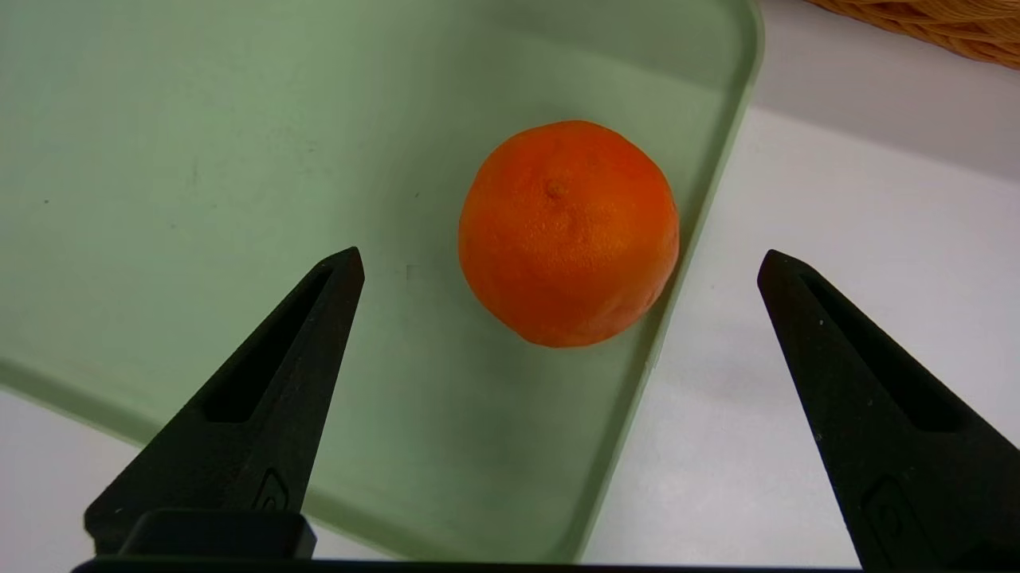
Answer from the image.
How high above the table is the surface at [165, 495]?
It's 16.6cm up.
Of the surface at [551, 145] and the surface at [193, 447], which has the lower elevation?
The surface at [551, 145] is lower.
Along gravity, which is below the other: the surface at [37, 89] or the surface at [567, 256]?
The surface at [37, 89] is lower.
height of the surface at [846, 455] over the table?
It's 13.2cm up.
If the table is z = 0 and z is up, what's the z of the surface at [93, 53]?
It's 0.0cm up.
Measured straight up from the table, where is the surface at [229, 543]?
It's 17.1cm up.
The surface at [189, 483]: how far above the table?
Its height is 16.4cm.
